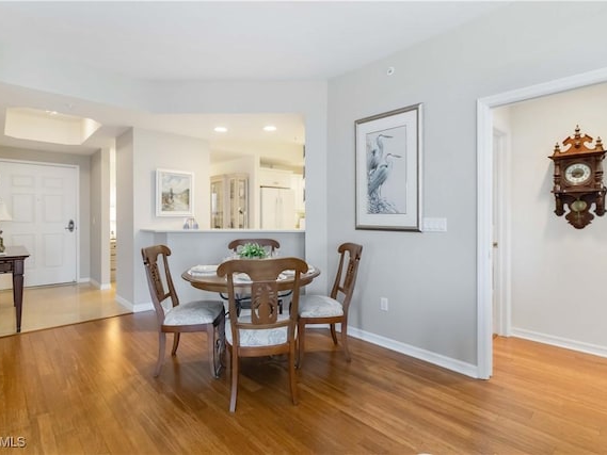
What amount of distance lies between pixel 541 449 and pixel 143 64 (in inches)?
162

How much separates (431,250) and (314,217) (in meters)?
1.30

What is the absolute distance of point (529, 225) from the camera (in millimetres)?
3486

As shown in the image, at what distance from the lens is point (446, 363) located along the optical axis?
2.81 metres

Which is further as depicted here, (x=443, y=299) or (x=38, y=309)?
(x=38, y=309)

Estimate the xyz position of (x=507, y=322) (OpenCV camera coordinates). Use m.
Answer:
(2.03, 0.95, 3.60)

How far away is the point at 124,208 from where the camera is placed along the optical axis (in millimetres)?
4650

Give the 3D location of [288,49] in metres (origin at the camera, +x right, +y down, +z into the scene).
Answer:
(-0.13, -1.54, 3.06)

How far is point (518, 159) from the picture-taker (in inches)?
140

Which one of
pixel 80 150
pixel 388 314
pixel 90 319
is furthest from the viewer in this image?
pixel 80 150

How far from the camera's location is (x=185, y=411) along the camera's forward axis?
6.94ft

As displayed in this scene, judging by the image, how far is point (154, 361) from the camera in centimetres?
285

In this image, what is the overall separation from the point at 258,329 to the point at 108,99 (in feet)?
9.41

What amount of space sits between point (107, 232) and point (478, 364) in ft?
18.2

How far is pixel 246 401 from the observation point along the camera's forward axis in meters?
2.25

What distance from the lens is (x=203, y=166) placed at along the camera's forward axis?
5.05m

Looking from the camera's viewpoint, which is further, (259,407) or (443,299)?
(443,299)

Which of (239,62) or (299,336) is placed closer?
(299,336)

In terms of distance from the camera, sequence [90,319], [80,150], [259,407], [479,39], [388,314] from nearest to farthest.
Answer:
1. [259,407]
2. [479,39]
3. [388,314]
4. [90,319]
5. [80,150]

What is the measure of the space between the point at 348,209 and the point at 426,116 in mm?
1109

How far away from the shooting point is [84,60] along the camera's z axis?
3.23m

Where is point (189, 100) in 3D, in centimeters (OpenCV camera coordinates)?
(-124, -138, 381)

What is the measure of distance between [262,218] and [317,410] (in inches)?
186
